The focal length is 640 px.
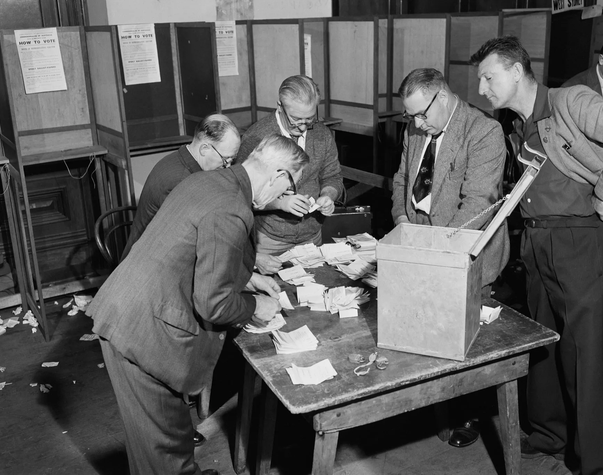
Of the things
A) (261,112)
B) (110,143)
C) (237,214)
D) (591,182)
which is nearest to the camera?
(237,214)

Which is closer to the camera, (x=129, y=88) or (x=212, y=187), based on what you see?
(x=212, y=187)

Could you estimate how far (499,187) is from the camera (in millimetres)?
2703

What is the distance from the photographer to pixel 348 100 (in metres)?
5.50

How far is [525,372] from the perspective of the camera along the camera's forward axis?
7.53 ft

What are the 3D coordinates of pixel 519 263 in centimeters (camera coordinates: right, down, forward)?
(167, 20, 493)

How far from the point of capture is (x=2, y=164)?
4310 mm

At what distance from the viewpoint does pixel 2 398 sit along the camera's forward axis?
139 inches

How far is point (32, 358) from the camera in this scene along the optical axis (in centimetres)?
398

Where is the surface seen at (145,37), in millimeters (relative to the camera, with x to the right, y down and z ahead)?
(-1145, -1472, 4736)

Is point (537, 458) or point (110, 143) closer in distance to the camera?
point (537, 458)

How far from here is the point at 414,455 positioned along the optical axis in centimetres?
292

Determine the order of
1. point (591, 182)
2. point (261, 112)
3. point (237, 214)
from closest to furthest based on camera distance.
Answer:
point (237, 214), point (591, 182), point (261, 112)

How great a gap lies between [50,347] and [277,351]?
97.9 inches

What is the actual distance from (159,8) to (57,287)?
2276 mm

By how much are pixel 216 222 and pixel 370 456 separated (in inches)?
59.9

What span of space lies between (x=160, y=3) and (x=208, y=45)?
75 centimetres

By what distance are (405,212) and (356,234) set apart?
70 centimetres

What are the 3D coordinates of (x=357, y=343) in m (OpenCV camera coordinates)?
(0.19, 0.36, 2.21)

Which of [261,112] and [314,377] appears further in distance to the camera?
[261,112]

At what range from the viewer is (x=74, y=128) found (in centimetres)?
482

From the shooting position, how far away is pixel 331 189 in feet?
10.8

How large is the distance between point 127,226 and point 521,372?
335 centimetres
